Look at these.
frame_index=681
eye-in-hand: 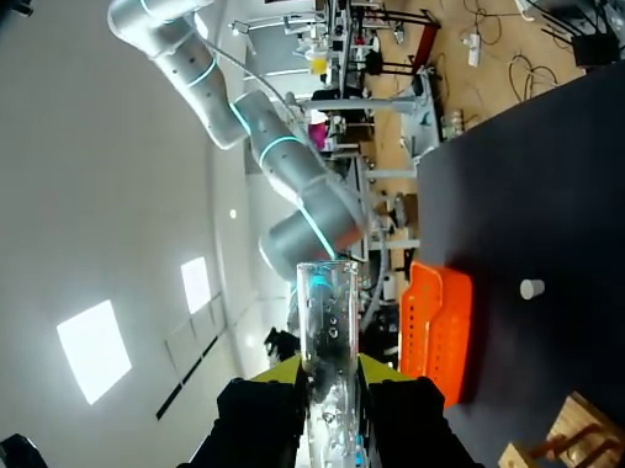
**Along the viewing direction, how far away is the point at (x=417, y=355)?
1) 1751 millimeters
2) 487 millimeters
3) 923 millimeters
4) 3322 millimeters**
2

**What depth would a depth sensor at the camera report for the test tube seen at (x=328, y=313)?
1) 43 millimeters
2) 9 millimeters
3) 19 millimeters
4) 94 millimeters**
4

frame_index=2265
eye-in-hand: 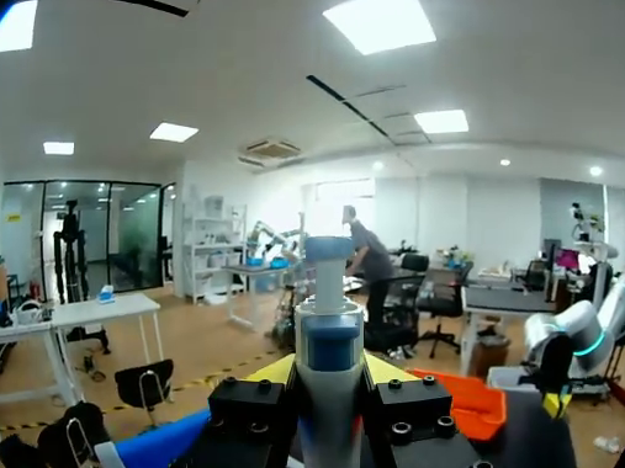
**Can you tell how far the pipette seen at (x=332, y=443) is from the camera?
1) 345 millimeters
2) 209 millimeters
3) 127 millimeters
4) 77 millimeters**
4

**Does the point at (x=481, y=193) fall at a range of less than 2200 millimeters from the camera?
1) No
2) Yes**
1

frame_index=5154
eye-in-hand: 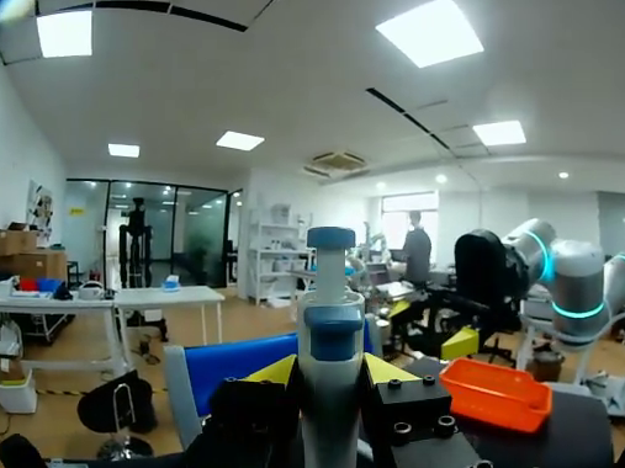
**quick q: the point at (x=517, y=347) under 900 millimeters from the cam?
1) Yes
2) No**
2

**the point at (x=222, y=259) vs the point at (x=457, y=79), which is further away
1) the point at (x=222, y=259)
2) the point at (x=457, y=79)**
1

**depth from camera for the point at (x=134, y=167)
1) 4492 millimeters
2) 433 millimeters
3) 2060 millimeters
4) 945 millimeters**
1

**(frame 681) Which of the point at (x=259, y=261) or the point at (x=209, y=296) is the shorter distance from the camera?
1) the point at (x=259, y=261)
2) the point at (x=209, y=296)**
2

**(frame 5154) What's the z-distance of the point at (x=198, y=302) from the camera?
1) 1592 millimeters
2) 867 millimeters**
1

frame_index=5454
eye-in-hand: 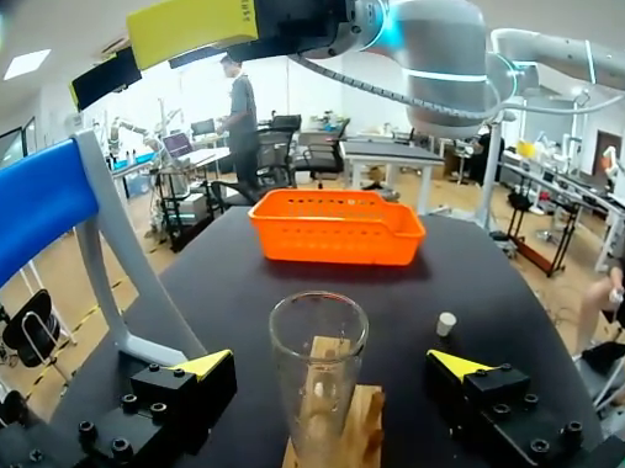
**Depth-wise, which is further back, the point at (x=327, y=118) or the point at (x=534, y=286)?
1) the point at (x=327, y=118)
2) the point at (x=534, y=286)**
1

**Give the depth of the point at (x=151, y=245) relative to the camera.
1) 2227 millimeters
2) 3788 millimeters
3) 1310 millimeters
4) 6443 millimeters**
1

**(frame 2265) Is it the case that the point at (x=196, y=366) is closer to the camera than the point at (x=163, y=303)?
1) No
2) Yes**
2

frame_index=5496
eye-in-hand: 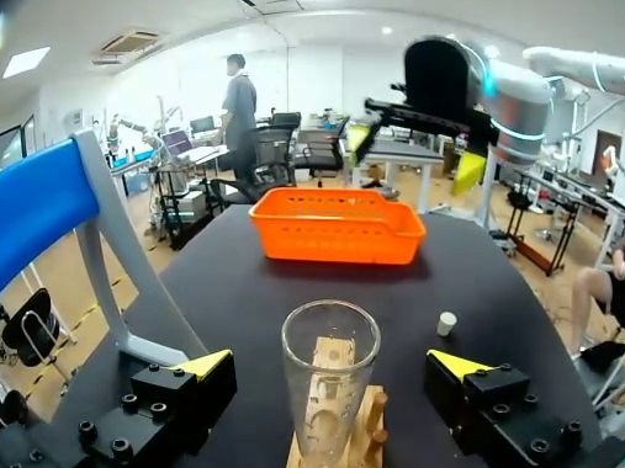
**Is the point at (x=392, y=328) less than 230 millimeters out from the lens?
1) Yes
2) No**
2

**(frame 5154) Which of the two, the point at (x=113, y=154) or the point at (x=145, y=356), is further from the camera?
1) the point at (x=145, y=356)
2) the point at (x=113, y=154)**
2

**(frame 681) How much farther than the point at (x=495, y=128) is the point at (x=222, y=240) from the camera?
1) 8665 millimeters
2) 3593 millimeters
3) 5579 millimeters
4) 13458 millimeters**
2

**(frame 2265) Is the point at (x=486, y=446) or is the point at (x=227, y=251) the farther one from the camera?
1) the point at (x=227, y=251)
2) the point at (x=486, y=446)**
1

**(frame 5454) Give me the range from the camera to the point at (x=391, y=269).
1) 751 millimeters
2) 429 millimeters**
2

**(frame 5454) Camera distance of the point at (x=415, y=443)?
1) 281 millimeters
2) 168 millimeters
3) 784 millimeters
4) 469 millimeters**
2

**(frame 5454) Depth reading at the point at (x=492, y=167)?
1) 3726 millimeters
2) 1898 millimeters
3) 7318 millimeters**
2

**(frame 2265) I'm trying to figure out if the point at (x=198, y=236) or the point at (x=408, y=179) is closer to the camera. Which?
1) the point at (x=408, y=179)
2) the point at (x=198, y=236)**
2

